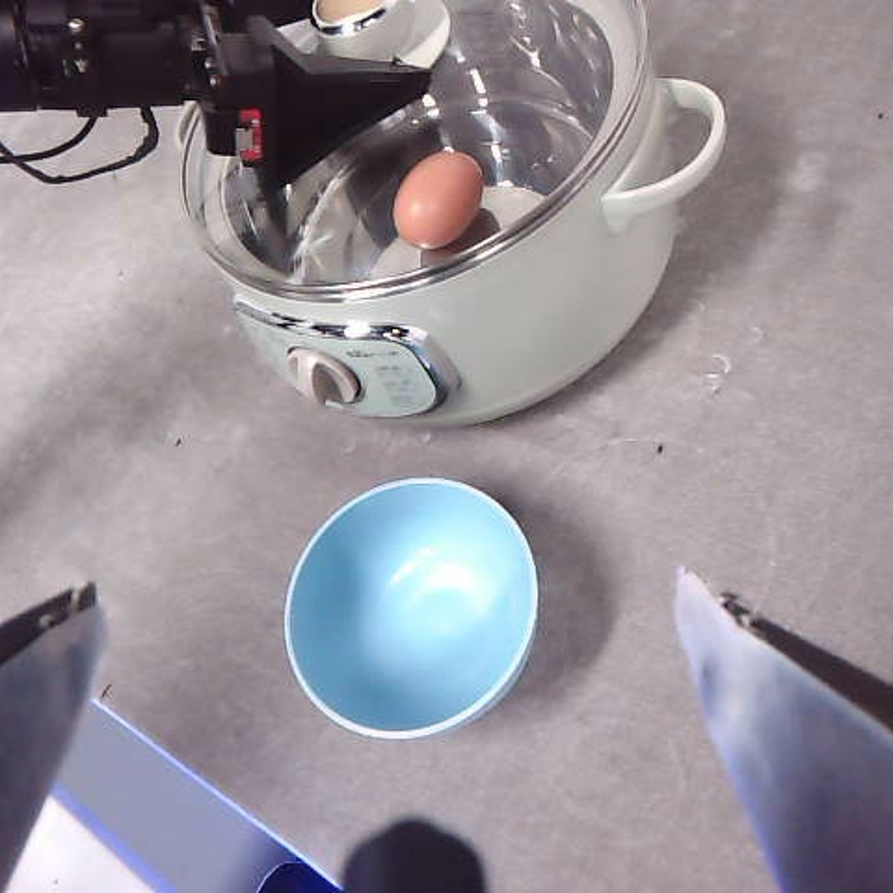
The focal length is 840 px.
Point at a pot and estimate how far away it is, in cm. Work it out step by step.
Position in the image: (462, 333)
Edge pixels: (238, 315), (719, 100)
Size in the image = √((719 − 238)² + (315 − 100)²) = 527 px
Physical size ≈ 23.9 cm
Distance from the camera = focal length × physical size / size in the image = 840 × 23.9 / 527 = 38.1 cm
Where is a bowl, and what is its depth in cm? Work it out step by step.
Position in the image: (412, 603)
Edge pixels: (411, 480), (411, 737)
Size in the image = 737 − 480 = 257 px
Physical size ≈ 11.7 cm
Distance from the camera = focal length × physical size / size in the image = 840 × 11.7 / 257 = 38.2 cm
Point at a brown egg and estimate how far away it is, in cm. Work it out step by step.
Position in the image: (436, 203)
Edge pixels: (416, 243), (461, 154)
Size in the image = √((461 − 416)² + (243 − 154)²) = 100 px
Physical size ≈ 5.3 cm
Distance from the camera = focal length × physical size / size in the image = 840 × 5.3 / 100 = 44.5 cm
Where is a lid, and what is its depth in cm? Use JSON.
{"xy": [536, 79], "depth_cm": 47.6}
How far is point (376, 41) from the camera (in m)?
0.38
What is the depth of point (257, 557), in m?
0.48
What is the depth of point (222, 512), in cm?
50.6
